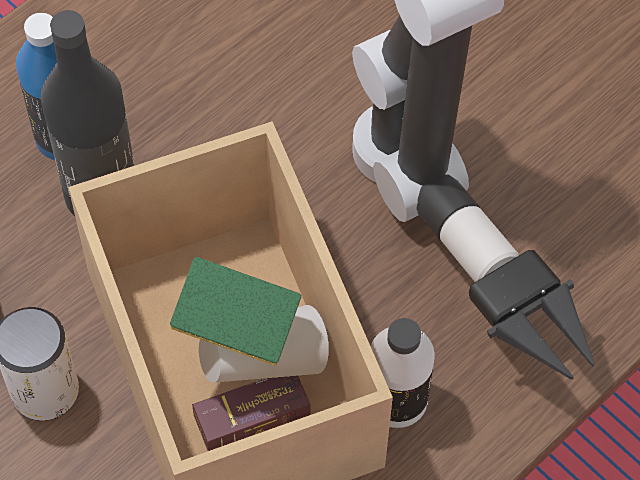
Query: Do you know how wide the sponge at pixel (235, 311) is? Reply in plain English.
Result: 0.07 m or so.
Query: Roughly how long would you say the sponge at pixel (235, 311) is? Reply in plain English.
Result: Around 0.10 m long.
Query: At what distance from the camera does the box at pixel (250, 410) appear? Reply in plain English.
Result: 1.71 m from the camera.
